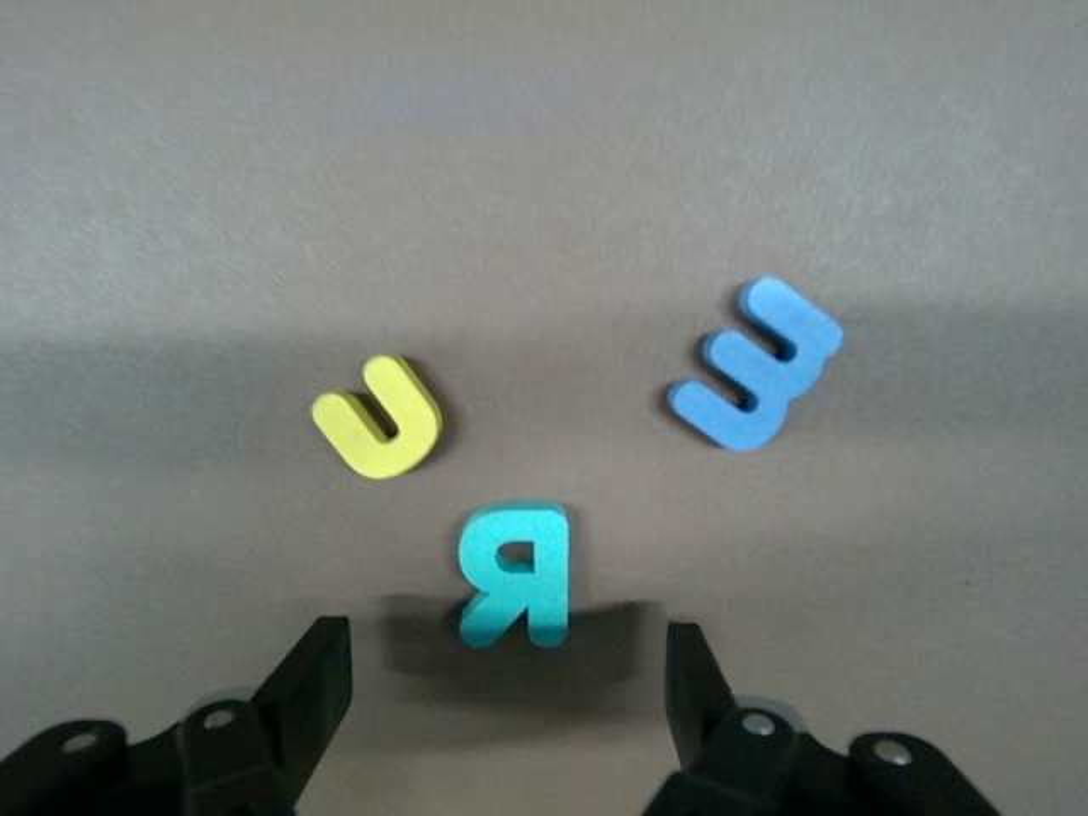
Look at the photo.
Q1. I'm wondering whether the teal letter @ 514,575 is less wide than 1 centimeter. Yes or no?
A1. no

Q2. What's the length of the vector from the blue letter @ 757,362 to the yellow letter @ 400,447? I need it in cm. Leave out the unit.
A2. 8.2

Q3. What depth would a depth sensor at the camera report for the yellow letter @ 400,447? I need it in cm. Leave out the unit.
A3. 14.8

